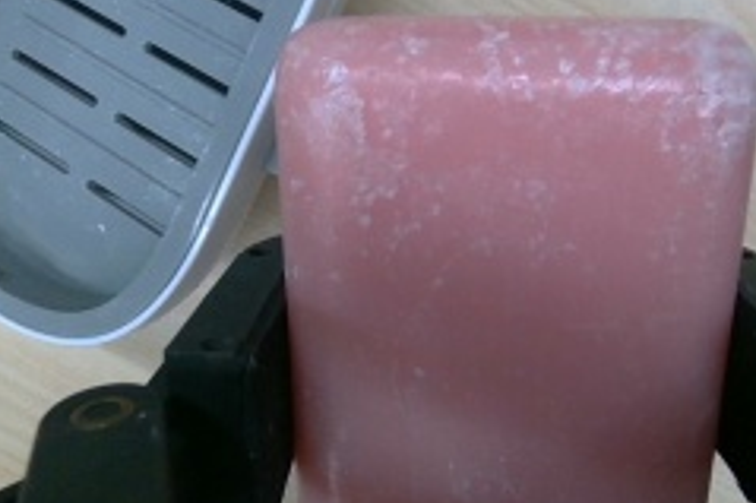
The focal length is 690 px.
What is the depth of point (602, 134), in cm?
6.9
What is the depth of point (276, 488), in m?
0.079
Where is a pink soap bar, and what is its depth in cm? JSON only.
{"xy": [517, 153], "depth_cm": 7.0}
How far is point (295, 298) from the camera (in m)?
0.079
